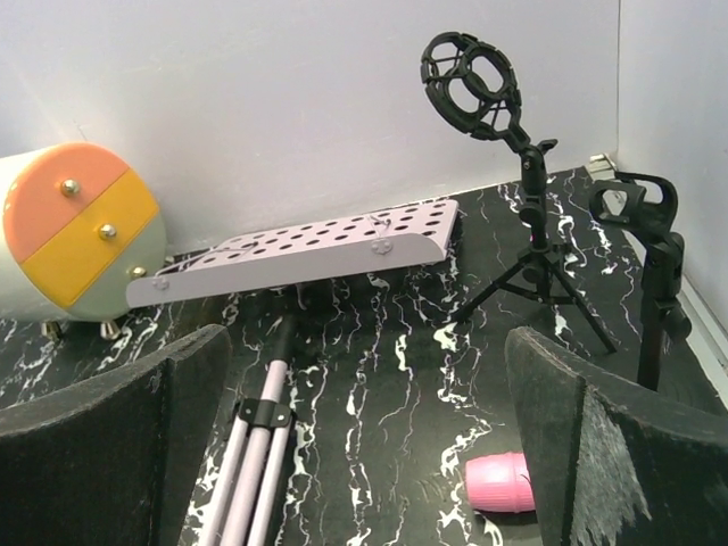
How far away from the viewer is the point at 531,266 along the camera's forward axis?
484 millimetres

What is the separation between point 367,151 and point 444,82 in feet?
1.186

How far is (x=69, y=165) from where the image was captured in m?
0.662

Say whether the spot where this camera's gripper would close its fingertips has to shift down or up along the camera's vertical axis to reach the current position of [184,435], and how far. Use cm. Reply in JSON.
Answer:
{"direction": "down", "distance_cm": 1.9}

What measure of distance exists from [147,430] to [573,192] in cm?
69.4

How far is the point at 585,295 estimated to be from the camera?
1.784 feet

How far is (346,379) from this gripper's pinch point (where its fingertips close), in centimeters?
41.7

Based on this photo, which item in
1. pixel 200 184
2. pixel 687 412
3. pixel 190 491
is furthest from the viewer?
pixel 200 184

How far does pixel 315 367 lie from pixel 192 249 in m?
0.418

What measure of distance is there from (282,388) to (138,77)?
49.6cm

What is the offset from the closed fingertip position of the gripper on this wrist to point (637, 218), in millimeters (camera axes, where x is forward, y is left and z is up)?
(162, -178, 54)

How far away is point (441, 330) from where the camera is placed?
0.568 m

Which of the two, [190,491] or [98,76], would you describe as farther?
[98,76]

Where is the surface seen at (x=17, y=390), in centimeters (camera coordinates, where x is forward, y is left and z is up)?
(71.0, 48.5, -16.5)

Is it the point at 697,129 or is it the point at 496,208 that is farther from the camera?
the point at 496,208

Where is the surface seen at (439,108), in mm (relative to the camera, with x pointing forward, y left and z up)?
(398, -62, 133)

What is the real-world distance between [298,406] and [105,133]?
0.529m

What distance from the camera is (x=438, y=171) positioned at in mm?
766

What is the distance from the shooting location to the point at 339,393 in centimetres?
54.4

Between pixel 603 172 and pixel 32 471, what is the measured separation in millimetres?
772

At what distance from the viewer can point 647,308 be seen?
0.340m

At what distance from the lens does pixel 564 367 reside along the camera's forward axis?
102mm

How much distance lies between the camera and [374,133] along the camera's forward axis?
29.06 inches

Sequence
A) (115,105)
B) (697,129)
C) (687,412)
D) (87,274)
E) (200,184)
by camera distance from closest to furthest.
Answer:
(687,412) < (697,129) < (87,274) < (115,105) < (200,184)

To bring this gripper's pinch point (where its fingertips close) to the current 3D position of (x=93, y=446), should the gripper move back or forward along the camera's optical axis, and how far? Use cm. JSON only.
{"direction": "back", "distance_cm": 6.6}

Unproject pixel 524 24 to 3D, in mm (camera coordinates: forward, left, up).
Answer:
(632, -211, 324)

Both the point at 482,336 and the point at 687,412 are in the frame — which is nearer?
the point at 687,412
